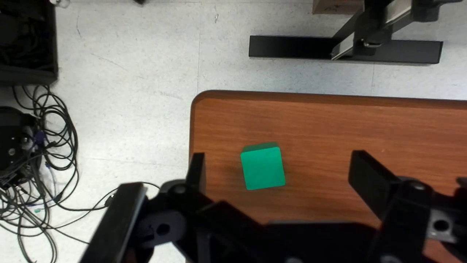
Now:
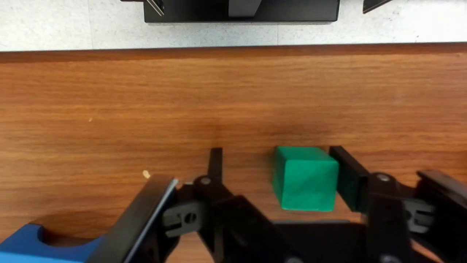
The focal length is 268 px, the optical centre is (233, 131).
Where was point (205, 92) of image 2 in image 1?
out of view
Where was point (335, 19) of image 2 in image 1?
[437, 62]
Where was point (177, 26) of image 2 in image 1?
[275, 60]
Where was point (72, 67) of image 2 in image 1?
[377, 110]
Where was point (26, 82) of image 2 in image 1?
[339, 119]
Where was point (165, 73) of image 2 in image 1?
[452, 120]
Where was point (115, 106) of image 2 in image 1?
[405, 142]
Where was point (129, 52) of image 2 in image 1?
[420, 101]
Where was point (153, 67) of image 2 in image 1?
[443, 114]
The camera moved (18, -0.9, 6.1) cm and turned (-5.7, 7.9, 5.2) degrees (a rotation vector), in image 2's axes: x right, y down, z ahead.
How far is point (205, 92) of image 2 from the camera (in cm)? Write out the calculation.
Same point in image 1: out of view, so can't triangulate
Depth by eye ≈ 16.8 cm
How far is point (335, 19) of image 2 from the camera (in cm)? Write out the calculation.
Same point in image 1: (437, 62)
Lens distortion: small
Without the rotation = (437, 62) rotated by (5.7, -7.9, -5.2) degrees = (382, 24)
Disparity in x = 382 - 335 = 47 px
Pixels from centre = 382 - 233 = 149 px
Depth = (focal length * move right - pixels from centre * move ahead) / disparity = (268 * 18 - 149 * 6.1) / 47 = (4824 - 908.9) / 47 = 3915.1 / 47 = 83.3 cm
